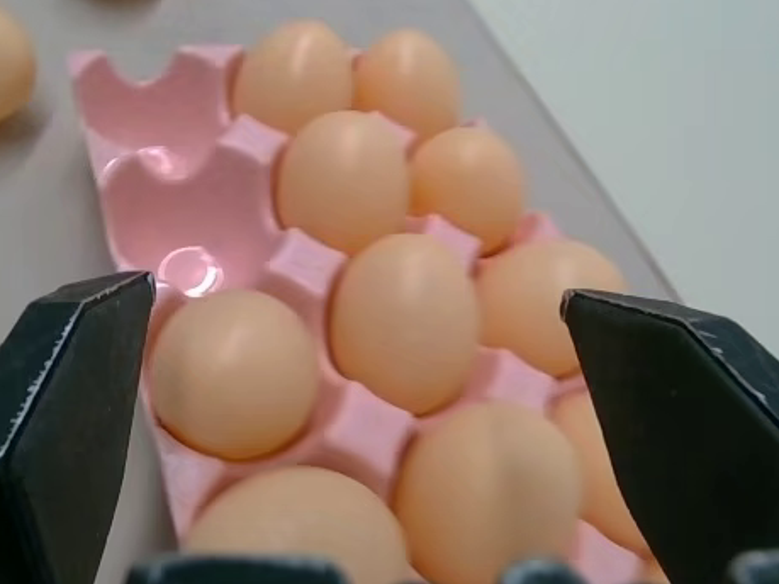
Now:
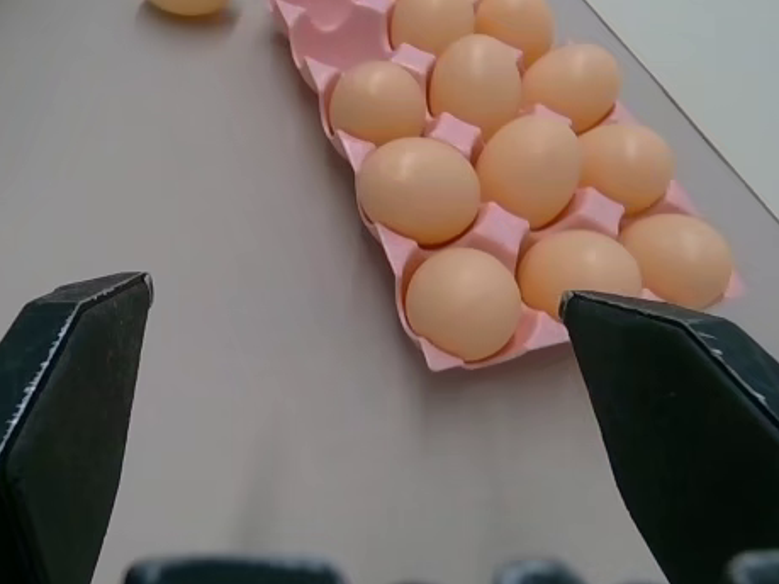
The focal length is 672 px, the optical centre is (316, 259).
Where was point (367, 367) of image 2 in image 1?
out of view
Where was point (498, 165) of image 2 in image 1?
[441, 503]
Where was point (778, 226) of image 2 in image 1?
out of view
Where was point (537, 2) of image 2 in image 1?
[501, 160]
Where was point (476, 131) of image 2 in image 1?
[404, 417]
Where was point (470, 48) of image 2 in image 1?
[403, 256]
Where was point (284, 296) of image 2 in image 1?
out of view
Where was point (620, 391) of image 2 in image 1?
on the gripper
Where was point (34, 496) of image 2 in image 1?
on the gripper
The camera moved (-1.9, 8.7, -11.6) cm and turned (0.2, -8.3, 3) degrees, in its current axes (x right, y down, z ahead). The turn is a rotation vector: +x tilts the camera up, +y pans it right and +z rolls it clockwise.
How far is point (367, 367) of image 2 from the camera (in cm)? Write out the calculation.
In image 1: out of view, so can't triangulate
Depth by eye: about 23.7 cm
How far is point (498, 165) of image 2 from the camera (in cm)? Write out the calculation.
In image 1: (441, 503)
Lens distortion: small
Corrected for the turn = (441, 503) rotated by (-0.2, 8.3, -3) degrees = (559, 506)
Disparity in y = 506 - 165 = 341 px
Pixels from centre = 506 - 259 = 247 px
Depth = (focal length * move down - pixels from centre * move ahead) / disparity = (672 * 8.7 - 247 * (-11.6)) / 341 = (5846.4 - (-2865.2)) / 341 = 8711.6 / 341 = 25.5 cm
